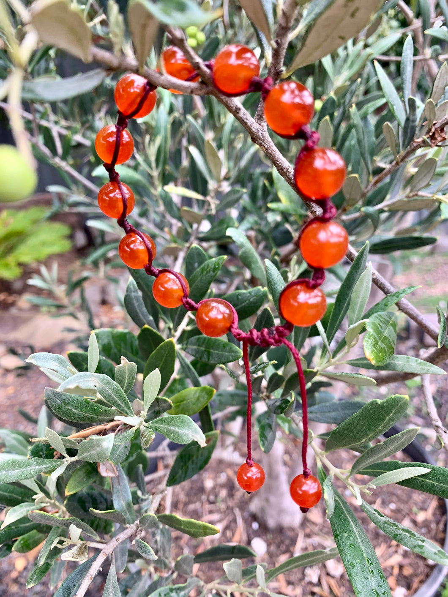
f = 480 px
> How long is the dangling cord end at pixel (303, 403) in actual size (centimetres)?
3 cm.
